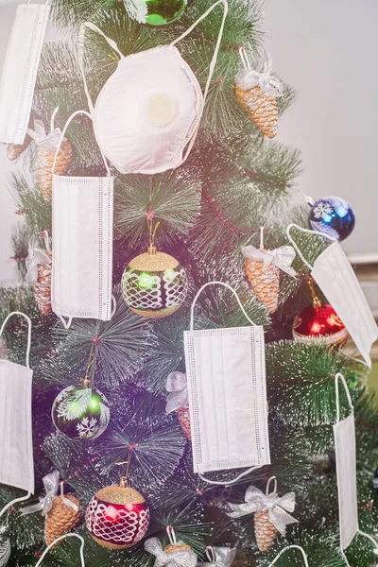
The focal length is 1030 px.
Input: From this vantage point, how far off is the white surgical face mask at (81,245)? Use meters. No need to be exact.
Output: Roughly 1.25m.
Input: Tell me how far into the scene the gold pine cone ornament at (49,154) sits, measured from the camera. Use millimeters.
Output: Depth: 1299mm.
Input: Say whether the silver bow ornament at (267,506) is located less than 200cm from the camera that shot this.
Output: Yes
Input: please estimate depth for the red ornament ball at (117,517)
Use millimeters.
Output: The red ornament ball at (117,517) sits about 1252mm away.
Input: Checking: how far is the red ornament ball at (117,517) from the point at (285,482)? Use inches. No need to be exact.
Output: About 10in.
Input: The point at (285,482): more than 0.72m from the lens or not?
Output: Yes
